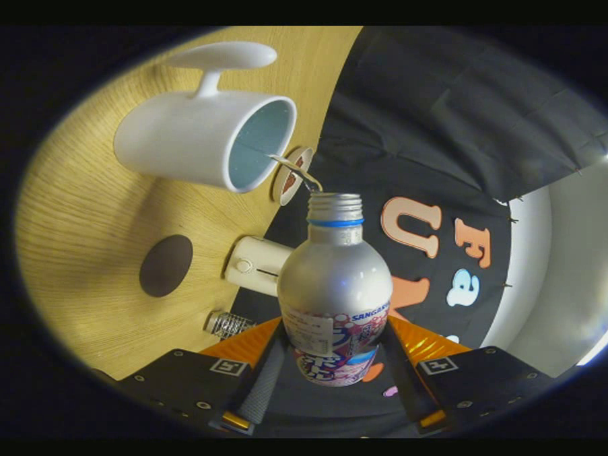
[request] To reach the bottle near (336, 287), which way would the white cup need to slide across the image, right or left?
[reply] right
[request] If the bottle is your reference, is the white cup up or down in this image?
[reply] up
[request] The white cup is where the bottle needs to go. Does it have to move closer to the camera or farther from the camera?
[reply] closer
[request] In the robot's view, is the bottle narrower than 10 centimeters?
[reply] yes
